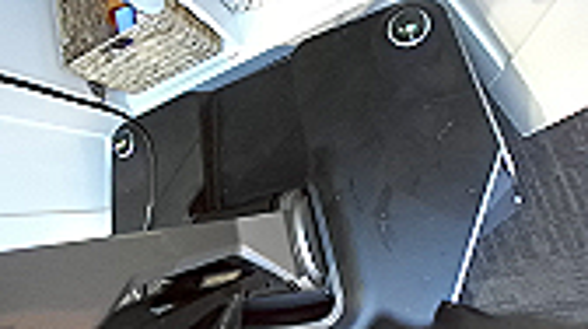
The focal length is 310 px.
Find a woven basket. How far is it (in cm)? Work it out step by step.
Pixel: (131, 61)
Endpoints: (61, 47), (218, 47)
Size in the image = 218 - 61 = 157 px
Actual size ≈ 38.0 cm
Depth = focal length × actual size / size in the image = 310 × 38.0 / 157 = 75.0 cm
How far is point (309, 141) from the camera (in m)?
0.453
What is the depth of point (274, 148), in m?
0.508
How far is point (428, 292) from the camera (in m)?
0.357
